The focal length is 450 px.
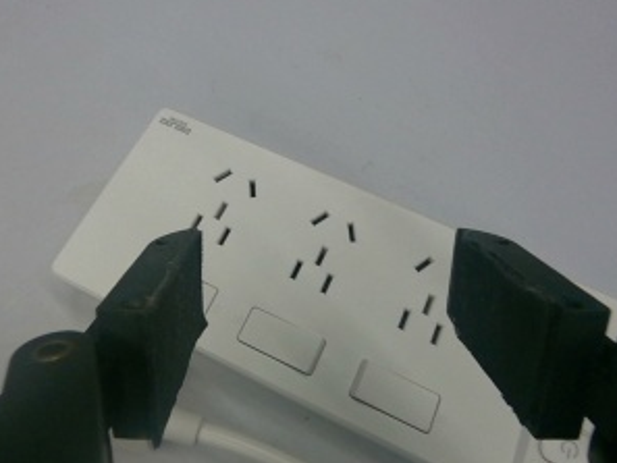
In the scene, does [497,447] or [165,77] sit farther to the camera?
[165,77]

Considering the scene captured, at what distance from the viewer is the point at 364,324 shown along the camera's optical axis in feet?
0.548

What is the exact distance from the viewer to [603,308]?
0.071 metres

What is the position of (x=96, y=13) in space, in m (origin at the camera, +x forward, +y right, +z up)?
(0.247, -0.119, 0.123)

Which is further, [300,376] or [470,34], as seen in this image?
[470,34]

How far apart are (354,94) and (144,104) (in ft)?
0.352

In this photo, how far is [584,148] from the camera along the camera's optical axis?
0.229m

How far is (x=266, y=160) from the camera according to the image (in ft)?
0.621

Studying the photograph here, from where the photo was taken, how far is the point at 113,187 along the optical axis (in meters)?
0.182

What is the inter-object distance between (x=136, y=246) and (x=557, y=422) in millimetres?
148

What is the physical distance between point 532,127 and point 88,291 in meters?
0.219

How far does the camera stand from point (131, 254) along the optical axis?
0.563 ft

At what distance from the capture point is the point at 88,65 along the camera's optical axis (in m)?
0.234

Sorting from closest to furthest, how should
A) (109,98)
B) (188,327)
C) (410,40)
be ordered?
1. (188,327)
2. (109,98)
3. (410,40)

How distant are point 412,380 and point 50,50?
0.243m

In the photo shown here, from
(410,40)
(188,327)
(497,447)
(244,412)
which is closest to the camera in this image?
(188,327)

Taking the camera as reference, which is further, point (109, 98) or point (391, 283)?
point (109, 98)

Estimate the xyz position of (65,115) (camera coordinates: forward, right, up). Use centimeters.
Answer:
(22.1, -12.3, 5.9)

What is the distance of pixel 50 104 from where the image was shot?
22.3cm

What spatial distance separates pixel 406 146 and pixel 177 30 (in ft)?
0.459

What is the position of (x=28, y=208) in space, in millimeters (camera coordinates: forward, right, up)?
(202, -130, 11)

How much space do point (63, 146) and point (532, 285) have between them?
0.704 ft

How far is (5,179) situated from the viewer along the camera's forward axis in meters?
0.206
